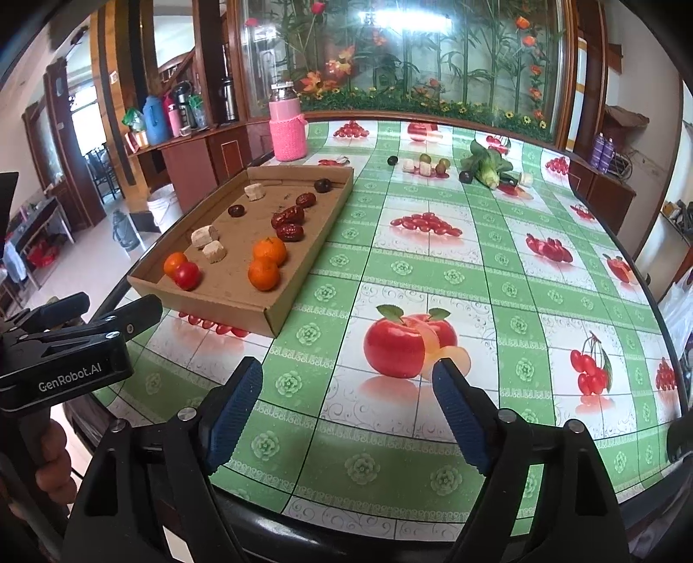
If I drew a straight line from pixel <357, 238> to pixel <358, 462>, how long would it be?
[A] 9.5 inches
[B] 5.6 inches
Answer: [A]
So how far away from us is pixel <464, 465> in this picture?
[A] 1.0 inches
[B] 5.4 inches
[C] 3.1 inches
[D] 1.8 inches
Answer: [B]
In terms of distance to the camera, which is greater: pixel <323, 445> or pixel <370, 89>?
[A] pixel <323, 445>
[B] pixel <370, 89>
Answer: [B]
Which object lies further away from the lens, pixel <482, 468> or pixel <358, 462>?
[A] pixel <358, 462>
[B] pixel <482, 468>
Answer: [A]
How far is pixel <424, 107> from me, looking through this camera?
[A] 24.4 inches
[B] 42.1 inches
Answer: [B]
